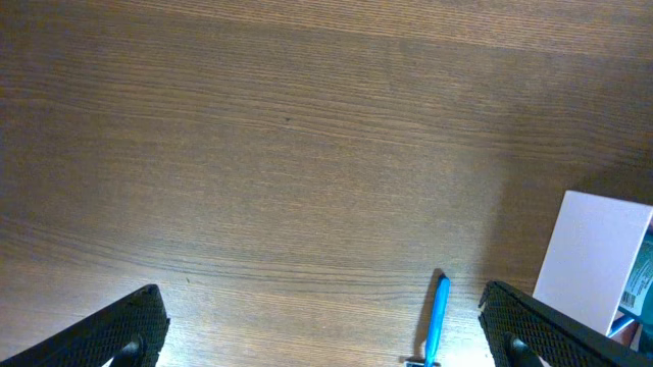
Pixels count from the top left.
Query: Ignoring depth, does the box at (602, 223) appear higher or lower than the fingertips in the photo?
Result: Higher
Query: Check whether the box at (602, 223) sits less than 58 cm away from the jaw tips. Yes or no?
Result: Yes
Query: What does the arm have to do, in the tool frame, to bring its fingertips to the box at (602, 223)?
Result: Right 23.3 cm, down 8.0 cm, forward 16.5 cm
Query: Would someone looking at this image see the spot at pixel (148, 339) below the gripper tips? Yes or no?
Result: Yes
